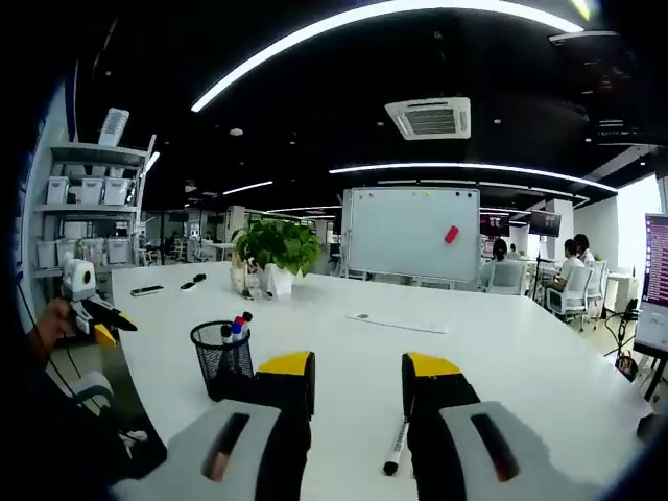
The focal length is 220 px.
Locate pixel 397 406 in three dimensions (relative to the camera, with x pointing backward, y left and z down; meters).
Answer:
(-0.254, -0.067, 0.216)

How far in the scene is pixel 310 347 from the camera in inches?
17.19

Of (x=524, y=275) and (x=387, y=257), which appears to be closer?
(x=387, y=257)

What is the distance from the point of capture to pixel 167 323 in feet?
1.356

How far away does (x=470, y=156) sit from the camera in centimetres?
326.4

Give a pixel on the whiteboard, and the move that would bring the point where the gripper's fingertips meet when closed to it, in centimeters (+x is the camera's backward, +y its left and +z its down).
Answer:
(414, 235), offset (-126.3, -41.1, -18.2)

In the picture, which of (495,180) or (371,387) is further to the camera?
(495,180)

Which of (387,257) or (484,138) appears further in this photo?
(484,138)

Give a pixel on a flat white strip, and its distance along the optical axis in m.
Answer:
[397, 324], 0.596 m

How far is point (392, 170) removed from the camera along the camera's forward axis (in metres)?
4.557

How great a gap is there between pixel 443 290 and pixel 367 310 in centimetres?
50.5

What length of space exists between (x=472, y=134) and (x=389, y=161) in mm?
1806

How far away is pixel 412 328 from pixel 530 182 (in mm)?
5823

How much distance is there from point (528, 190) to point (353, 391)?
6497mm

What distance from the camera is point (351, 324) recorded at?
590mm

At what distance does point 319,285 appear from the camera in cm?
107.7

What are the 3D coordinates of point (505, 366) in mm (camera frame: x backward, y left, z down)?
(-312, -308, 222)

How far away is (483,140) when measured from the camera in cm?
264.5

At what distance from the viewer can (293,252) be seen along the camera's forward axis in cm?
77.5
